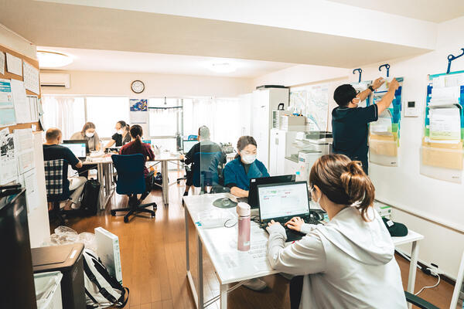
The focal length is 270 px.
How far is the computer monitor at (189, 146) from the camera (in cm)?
481.2
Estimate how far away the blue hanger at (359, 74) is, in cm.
330.5
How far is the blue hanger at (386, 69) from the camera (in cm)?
293.4
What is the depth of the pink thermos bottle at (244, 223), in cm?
151.9
